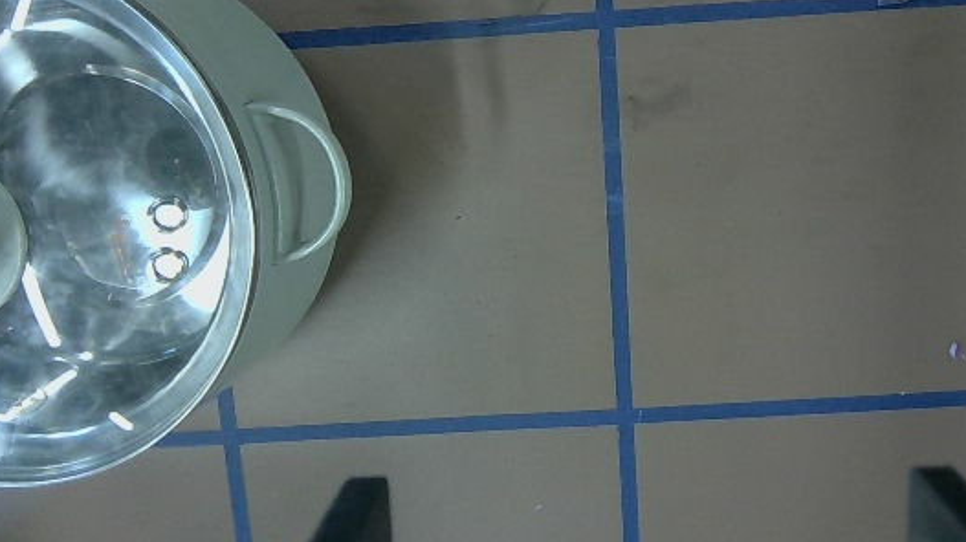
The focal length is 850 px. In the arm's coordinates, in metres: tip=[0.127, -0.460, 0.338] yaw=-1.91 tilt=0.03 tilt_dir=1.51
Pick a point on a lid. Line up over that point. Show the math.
Lid: at (121, 222)
Spot straight below the gripper: (619, 216)
Error right in the picture ≈ -0.256 m
Error up in the picture ≈ 0.009 m
Picture right, in the arm's axes = (cos(yaw), sin(yaw)) = (cos(-1.91), sin(-1.91)) = (-0.333, -0.943)
Picture up, in the arm's axes = (-sin(yaw), cos(yaw)) = (0.943, -0.333)
Move = error right × picture right + error up × picture up = -0.256 × (-0.333, -0.943) + 0.009 × (0.943, -0.333) = (0.094, 0.238) m
Target = tip + move = (0.127, -0.460) + (0.094, 0.238) = (0.221, -0.222) m
Length of the move = √(0.094² + 0.238²) = 0.256 m
Already lined up (within 0.02 m)? 0.256 ≥ 0.02, so no
